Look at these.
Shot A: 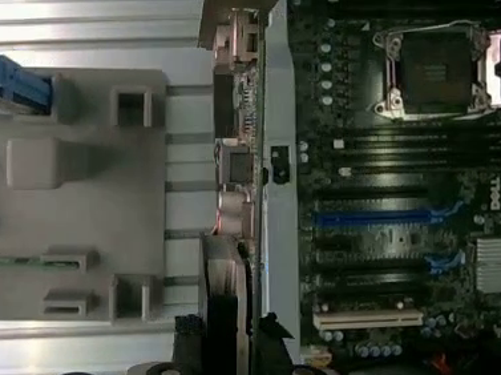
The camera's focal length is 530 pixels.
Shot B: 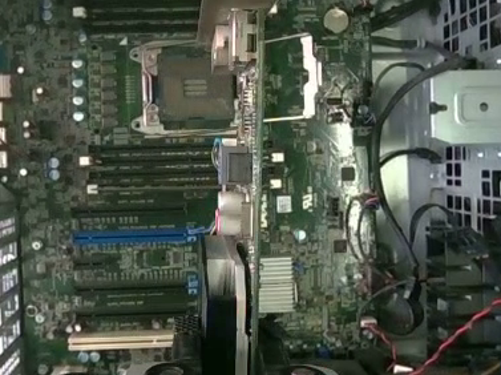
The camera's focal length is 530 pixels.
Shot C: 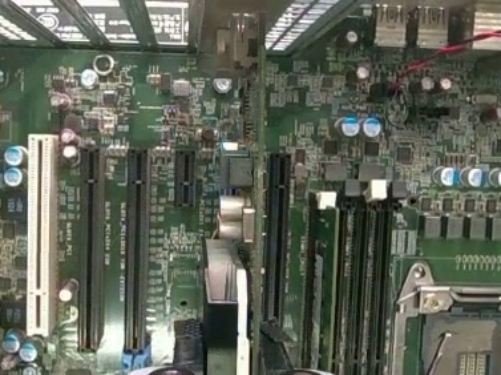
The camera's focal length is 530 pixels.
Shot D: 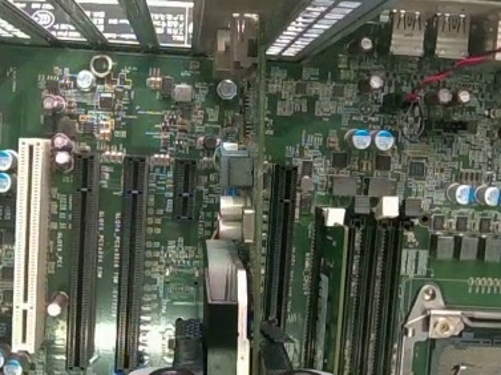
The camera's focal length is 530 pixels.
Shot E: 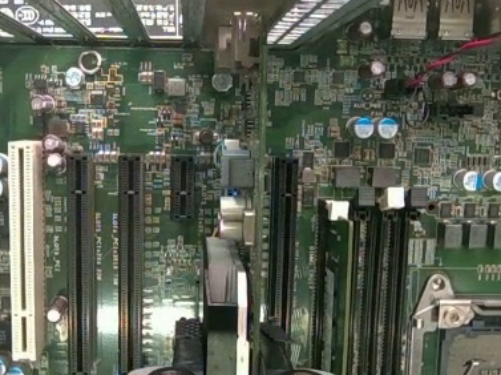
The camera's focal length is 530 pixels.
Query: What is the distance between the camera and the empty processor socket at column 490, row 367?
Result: About 9.2 inches.
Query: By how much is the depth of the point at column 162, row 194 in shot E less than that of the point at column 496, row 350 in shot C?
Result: 1.7 inches.
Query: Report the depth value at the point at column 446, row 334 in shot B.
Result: About 14.7 inches.
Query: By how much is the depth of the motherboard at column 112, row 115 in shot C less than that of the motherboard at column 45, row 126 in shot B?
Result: 6.6 inches.
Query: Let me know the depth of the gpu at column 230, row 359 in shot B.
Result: About 5.1 inches.
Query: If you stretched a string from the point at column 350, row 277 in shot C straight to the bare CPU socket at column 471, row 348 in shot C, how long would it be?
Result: About 2.6 inches.
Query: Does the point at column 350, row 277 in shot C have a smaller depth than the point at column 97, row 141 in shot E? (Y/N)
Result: N.
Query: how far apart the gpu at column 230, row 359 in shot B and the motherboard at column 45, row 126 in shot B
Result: About 12.6 inches.
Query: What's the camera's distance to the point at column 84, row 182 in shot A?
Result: About 16.6 inches.
